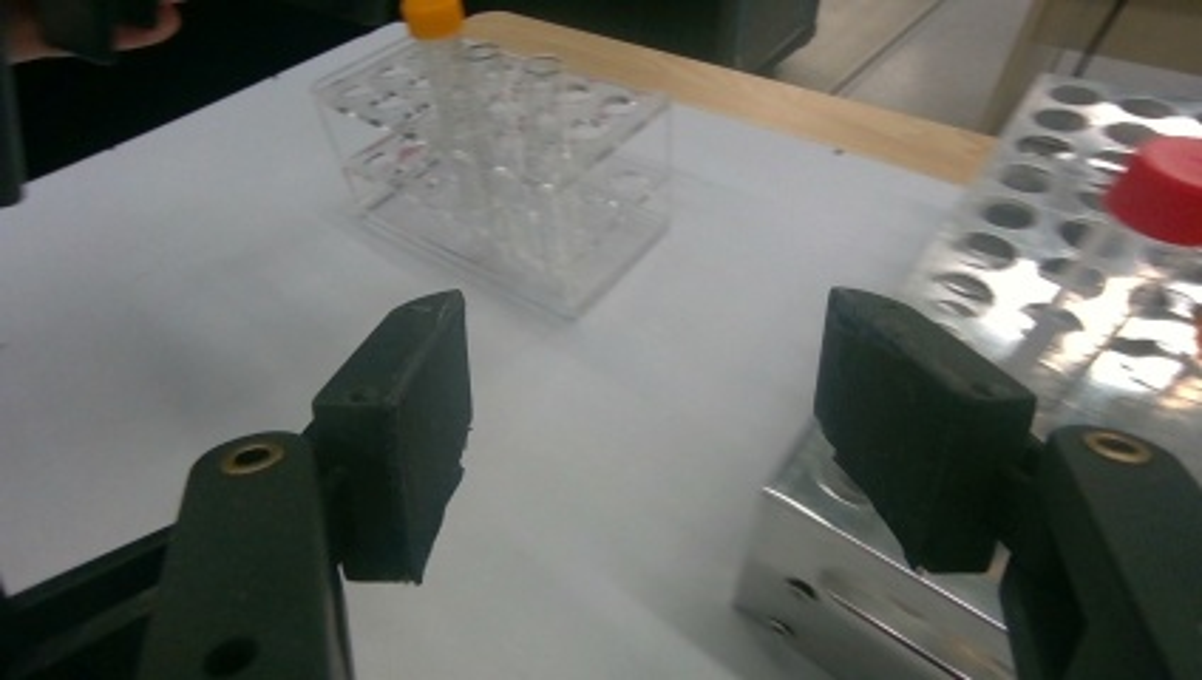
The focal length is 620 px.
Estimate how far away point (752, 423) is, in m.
0.238
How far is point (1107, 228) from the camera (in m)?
0.118
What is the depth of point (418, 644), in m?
0.190
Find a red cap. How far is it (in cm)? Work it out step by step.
Position in the image: (1155, 196)
Endpoints: (1153, 140), (1153, 236)
Size in the image = 236 - 140 = 96 px
True size: about 1.8 cm
Distance = focal length * true size / size in the image = 620 * 1.8 / 96 = 11.6 cm
